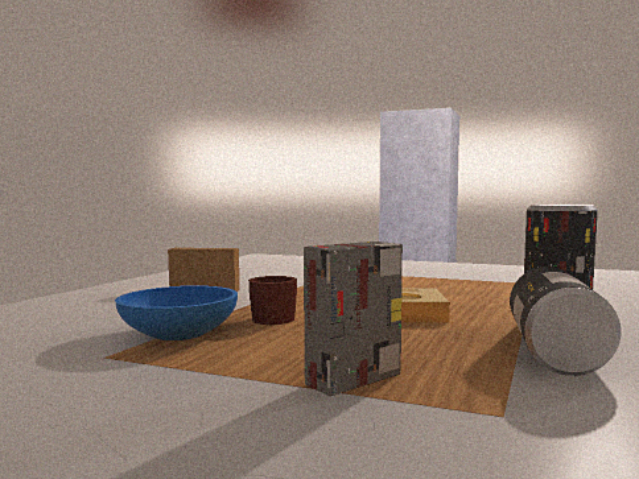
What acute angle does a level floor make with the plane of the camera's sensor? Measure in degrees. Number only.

85

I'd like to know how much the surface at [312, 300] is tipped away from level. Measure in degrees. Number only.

90

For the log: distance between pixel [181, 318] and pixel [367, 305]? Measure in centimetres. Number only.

18.0

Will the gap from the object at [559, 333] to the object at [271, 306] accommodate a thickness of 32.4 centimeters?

no

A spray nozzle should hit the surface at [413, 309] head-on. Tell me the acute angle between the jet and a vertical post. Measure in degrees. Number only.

89

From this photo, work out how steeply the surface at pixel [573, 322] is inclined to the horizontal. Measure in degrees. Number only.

90

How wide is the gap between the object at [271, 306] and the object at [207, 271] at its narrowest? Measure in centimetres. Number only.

14.4

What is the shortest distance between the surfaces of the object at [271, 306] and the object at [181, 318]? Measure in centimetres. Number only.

2.0

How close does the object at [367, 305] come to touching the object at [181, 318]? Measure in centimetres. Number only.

13.2

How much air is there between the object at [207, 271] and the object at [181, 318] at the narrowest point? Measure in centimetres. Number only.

15.6

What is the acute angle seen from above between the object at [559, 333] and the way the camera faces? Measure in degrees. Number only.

15

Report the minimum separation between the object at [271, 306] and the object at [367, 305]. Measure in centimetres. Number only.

15.4

